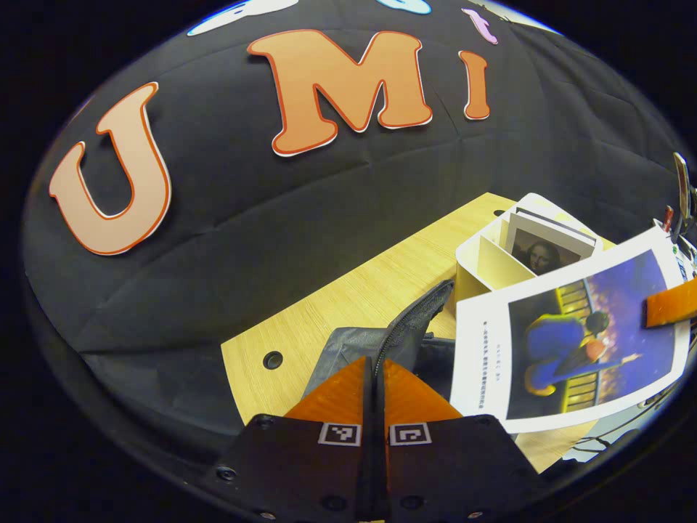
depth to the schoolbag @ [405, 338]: 0.155 metres
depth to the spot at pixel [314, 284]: 0.617 metres
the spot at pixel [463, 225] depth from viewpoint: 0.693 metres
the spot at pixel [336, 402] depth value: 0.086 metres
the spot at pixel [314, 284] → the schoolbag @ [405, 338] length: 0.481 metres
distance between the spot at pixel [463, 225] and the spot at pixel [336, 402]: 0.749 metres
